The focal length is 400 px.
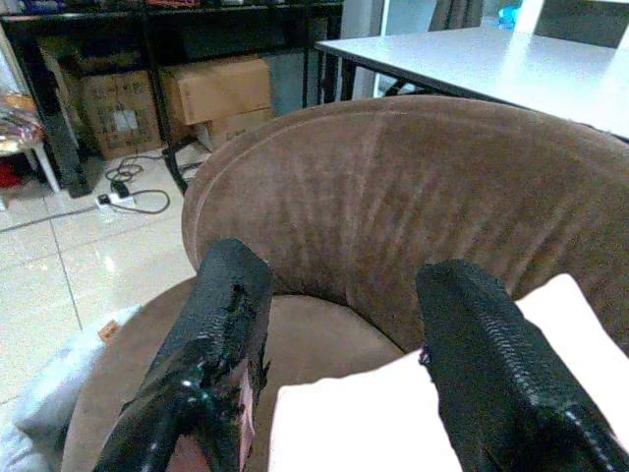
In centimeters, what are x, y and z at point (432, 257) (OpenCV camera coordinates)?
(17.0, 3.5, 56.7)

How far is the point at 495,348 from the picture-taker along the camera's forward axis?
6.8 centimetres

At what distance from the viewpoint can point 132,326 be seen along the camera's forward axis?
2.245 ft

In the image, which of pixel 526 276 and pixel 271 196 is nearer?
pixel 526 276

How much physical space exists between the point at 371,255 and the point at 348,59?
1.689 feet

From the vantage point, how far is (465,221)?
1.760ft

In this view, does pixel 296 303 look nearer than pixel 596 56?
Yes

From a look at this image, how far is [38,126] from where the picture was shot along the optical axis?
5.099 feet

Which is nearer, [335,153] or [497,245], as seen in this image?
[497,245]

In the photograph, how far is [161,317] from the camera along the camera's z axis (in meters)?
0.686

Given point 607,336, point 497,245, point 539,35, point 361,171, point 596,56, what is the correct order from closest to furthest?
point 607,336
point 497,245
point 361,171
point 596,56
point 539,35

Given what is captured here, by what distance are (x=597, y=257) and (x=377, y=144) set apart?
33.1cm

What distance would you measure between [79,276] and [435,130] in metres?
1.252

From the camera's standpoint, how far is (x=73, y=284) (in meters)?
1.299

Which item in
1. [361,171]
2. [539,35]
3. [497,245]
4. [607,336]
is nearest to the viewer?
[607,336]

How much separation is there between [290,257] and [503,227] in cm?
34.7

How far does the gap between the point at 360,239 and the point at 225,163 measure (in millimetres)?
257

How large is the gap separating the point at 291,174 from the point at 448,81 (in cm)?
33.8

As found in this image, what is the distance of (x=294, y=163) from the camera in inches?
25.74

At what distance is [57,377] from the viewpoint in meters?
0.641

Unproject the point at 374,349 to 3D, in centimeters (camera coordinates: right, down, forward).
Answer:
(10.0, 19.0, 64.8)

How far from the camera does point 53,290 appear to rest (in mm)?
1276

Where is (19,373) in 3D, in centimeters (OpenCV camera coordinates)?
(-76.3, 36.4, 103.5)
